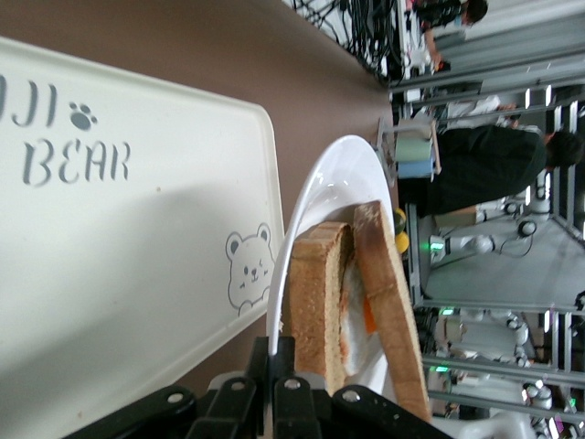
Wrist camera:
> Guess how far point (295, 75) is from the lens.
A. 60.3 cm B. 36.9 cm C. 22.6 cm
A. 60.3 cm
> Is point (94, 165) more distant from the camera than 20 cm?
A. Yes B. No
A. Yes
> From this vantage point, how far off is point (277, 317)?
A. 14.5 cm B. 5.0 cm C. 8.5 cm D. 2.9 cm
A. 14.5 cm
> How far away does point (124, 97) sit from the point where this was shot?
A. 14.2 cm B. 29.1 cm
B. 29.1 cm
